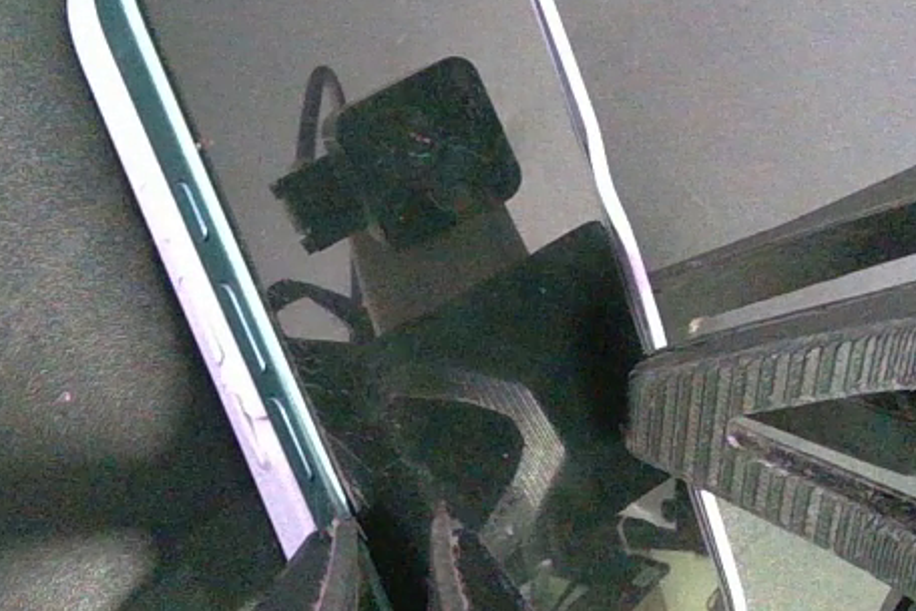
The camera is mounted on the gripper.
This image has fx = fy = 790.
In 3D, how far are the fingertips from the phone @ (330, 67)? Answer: 6.3 cm.
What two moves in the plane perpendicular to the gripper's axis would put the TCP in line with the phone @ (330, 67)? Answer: 0.8 cm left, 5.4 cm up.
